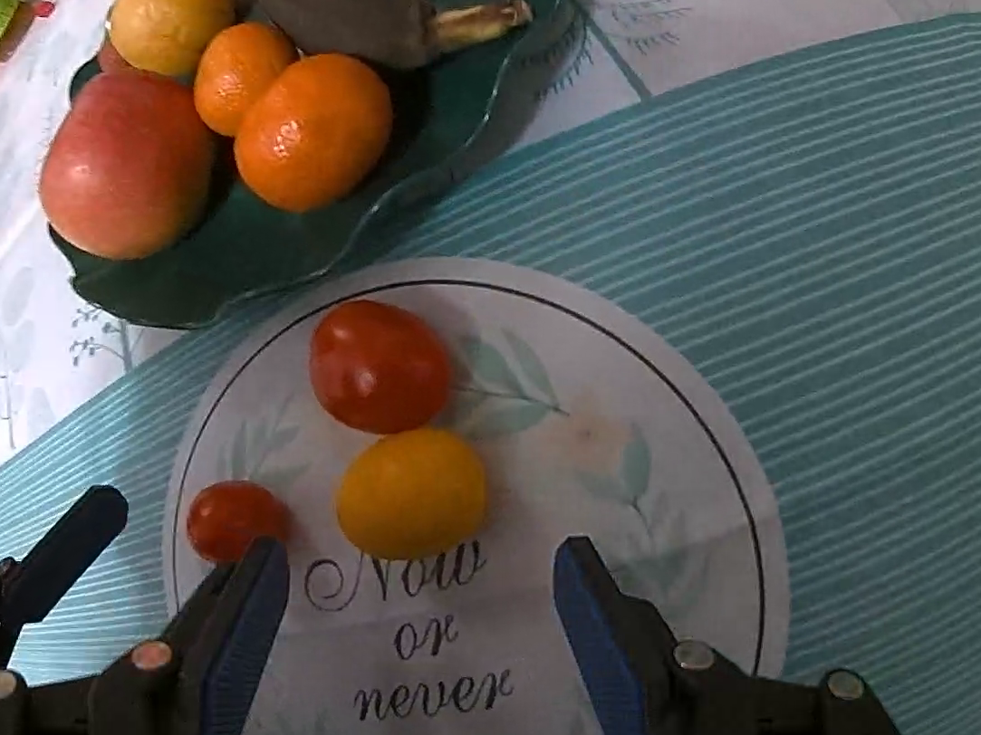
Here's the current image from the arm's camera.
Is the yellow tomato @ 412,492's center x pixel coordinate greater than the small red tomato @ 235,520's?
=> Yes
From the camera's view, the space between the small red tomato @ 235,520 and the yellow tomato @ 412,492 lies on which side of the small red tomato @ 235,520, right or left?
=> Right
